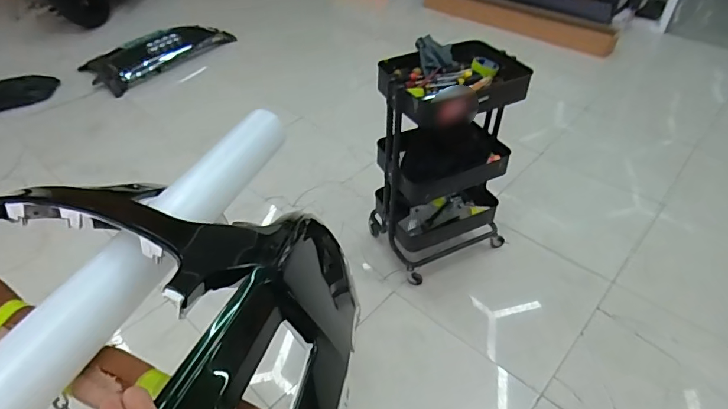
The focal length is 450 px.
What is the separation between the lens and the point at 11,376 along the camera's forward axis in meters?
0.473

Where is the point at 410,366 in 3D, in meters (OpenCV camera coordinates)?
(0.158, 0.544, 1.527)

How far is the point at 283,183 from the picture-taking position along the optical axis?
2.227 metres

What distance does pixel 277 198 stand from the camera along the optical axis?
84.93 inches

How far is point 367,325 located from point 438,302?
0.283 meters

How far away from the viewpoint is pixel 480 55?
61.24 inches

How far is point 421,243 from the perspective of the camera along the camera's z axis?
175.2 cm

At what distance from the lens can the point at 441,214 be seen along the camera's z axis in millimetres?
1870

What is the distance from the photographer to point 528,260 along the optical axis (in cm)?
182.3

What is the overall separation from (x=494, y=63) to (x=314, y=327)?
1.233 m

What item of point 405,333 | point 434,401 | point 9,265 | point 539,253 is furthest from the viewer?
point 9,265

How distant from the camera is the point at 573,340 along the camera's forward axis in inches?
60.35

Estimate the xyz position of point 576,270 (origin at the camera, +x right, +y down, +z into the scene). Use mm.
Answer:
(799, 248, 1705)

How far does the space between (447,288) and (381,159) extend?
1.852 ft

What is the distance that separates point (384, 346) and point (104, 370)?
1.178 m

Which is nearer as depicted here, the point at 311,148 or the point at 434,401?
the point at 434,401

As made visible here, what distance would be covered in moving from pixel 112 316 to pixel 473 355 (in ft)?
4.053

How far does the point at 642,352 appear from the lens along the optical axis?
5.088 ft

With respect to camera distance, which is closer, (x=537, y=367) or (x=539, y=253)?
(x=537, y=367)

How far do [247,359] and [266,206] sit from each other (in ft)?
5.227

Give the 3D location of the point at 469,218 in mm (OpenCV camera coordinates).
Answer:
(410, 56, 1763)

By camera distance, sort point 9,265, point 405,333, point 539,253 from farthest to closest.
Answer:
1. point 9,265
2. point 539,253
3. point 405,333
